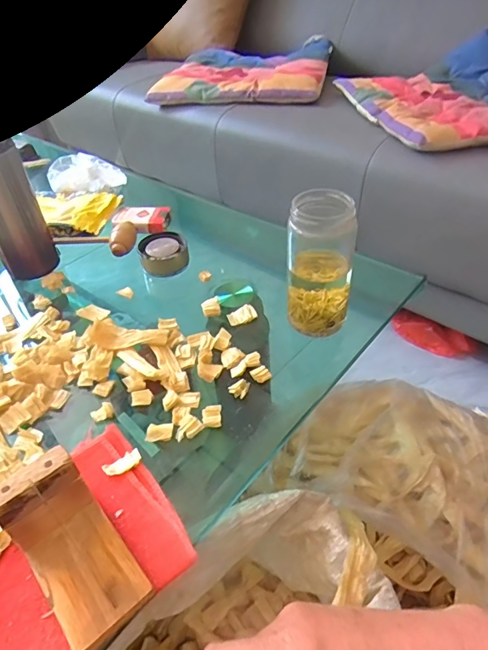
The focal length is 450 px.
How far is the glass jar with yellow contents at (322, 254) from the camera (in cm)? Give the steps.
Edges: (322, 189), (322, 336)
Actual size ≈ 16.0 cm
Size in the image = 336 − 189 = 147 px
Distance from the camera = focal length × actual size ÷ size in the image = 450 × 16.0 ÷ 147 = 49.0 cm
